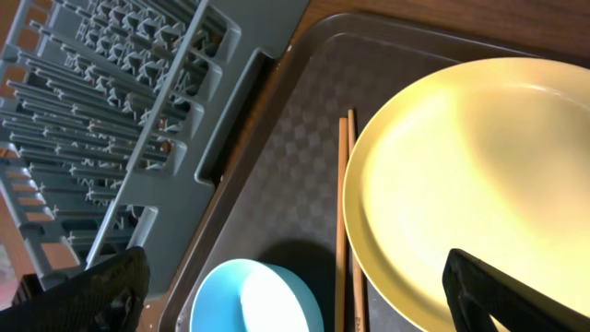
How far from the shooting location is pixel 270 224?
0.29 m

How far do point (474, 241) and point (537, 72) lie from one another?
0.379 ft

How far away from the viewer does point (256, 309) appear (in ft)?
0.92

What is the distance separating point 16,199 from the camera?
395mm

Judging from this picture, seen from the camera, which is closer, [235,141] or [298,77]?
[298,77]

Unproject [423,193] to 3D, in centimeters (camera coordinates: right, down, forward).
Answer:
(9.8, 2.1, 22.3)

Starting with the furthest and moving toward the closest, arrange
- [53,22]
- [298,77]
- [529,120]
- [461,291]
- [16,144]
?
[53,22]
[16,144]
[298,77]
[529,120]
[461,291]

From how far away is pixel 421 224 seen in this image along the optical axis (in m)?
0.22

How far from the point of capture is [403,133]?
0.24 m

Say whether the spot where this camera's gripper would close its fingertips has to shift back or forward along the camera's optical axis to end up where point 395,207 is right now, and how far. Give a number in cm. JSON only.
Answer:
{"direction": "forward", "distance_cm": 13.7}

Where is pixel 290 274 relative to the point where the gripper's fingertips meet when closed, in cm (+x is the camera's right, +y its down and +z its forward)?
(-0.1, 5.8, 15.9)

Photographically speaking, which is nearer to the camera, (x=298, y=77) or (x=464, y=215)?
(x=464, y=215)

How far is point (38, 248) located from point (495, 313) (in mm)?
438

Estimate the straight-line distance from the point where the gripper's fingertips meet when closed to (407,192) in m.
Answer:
0.16

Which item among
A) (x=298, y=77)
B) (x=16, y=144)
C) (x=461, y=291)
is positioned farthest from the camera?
(x=16, y=144)

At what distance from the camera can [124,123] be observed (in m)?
0.40

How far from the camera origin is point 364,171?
0.798 feet

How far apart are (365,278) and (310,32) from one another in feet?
0.77

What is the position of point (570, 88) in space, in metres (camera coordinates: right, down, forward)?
(0.170, -0.047, 0.181)

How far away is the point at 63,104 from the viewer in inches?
20.26

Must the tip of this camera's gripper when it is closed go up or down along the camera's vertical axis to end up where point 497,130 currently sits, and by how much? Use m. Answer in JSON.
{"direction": "up", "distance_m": 0.058}

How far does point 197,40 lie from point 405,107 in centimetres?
18.1

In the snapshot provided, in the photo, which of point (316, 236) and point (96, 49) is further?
point (96, 49)

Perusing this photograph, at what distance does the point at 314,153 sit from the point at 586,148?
0.605 ft

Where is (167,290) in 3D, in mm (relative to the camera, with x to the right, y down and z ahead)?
(-147, 148, 350)

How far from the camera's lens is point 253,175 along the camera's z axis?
308 millimetres

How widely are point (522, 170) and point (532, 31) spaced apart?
9.7 cm
